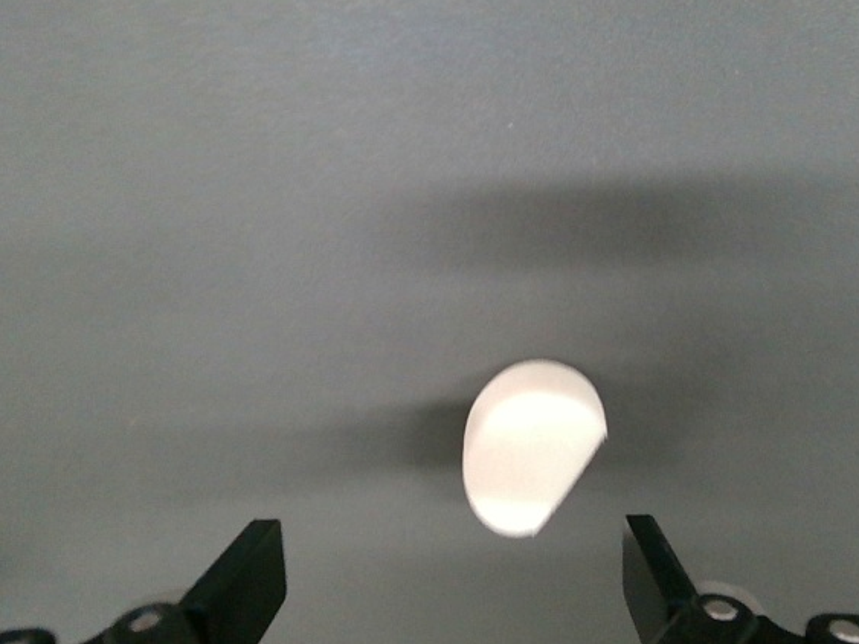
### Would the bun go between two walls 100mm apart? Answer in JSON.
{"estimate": true}

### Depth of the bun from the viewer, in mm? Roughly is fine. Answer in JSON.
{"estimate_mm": 213}

